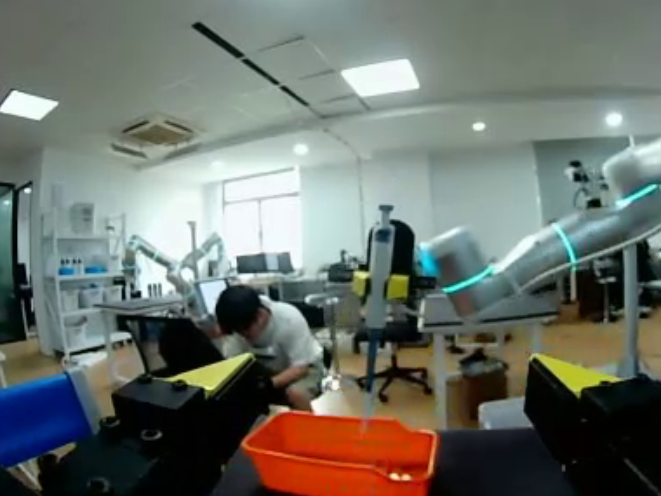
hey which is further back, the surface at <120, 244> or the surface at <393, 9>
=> surface at <120, 244>
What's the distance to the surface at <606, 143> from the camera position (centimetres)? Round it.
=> 431
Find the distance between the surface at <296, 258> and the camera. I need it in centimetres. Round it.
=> 570
